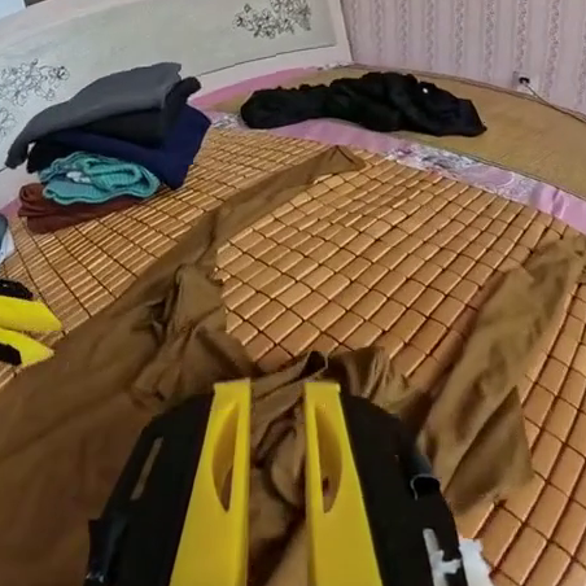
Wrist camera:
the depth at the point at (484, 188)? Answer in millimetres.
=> about 621 mm
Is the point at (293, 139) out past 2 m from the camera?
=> no
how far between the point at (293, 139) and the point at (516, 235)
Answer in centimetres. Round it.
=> about 58 cm
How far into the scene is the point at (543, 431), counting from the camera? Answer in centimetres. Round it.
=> about 27 cm
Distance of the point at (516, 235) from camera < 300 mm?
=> no
